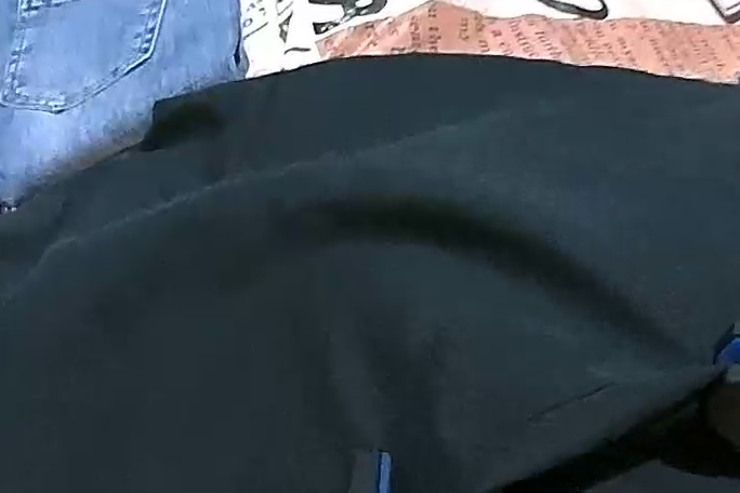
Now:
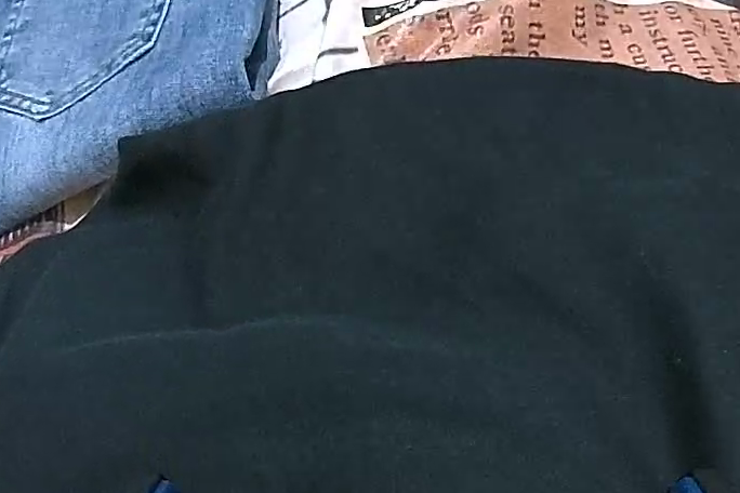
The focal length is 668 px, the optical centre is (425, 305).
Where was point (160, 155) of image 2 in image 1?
[188, 106]
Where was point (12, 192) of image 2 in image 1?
[37, 164]
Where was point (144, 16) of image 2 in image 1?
[138, 37]
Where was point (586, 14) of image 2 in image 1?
[469, 23]
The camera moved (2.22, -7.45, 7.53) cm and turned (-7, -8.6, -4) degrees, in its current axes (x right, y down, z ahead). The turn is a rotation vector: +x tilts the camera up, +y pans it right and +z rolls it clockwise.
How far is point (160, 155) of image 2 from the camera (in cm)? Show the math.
Same point in image 1: (188, 106)
Lens distortion: too large to triangulate
Estimated depth ≈ 18.5 cm
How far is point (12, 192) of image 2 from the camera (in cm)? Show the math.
Same point in image 1: (37, 164)
Lens distortion: too large to triangulate
Estimated depth ≈ 23.1 cm
